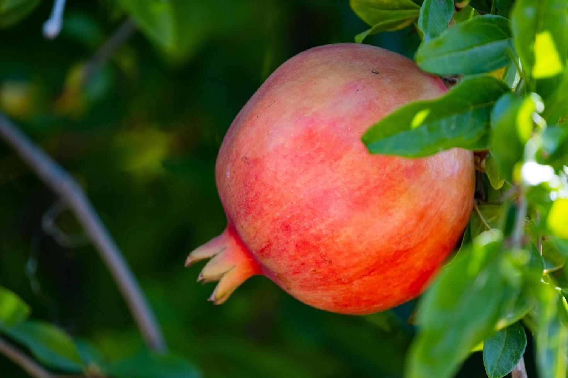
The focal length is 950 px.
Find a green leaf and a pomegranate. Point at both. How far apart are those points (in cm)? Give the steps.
Green leaf: pixel (439, 121), depth: about 29.5 cm
Pomegranate: pixel (334, 186), depth: about 32.4 cm
Gap in the image plane: about 3.7 cm
Depth gap = 32.4 - 29.5 = 2.9 cm
Total distance = sqrt(gap in the image plane^2 + depth gap^2) = sqrt(3.7^2 + 2.9^2) = 4.7 cm
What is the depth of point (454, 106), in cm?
29.5
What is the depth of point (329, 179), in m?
0.324
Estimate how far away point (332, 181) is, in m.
0.324
